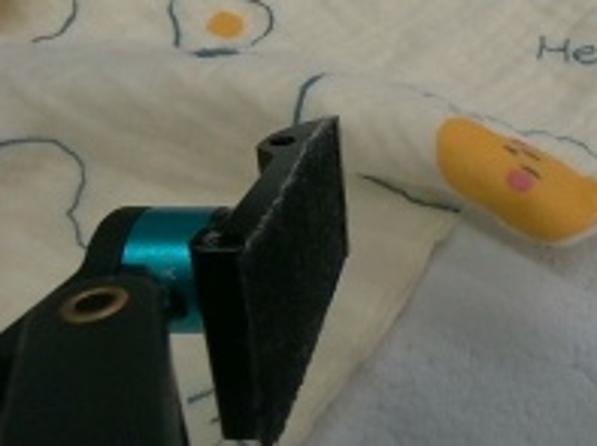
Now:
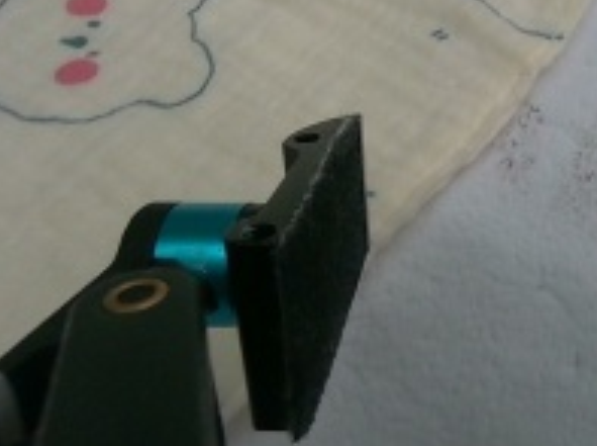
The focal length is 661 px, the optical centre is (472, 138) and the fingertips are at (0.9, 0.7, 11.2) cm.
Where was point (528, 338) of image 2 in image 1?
[561, 415]
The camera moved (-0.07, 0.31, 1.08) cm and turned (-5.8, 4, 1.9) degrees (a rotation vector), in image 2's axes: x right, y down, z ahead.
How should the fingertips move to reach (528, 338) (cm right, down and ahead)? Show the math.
Same point in image 1: (561, 415)
Lens distortion: small
Without the rotation = (561, 415) rotated by (5.8, -4, -1.9) degrees = (520, 335)
Parallax in x = 520 - 528 = -8 px, too small to triangulate
Depth by eye ~ 12.1 cm
Right of the camera = (x - centre x) * depth / focal length = (528 - 472) * 12.1 / 661 = 1.0 cm
Down from the camera = (y - centre y) * depth / focal length = (338 - 138) * 12.1 / 661 = 3.7 cm
From the fingertips = (right, down, depth) - fingertips = (1.0, 3.7, 12.1) - (0.9, 0.7, 11.2) = (0.1, 3.0, 0.9) cm
If I closed now, would that point be between the fingertips? no
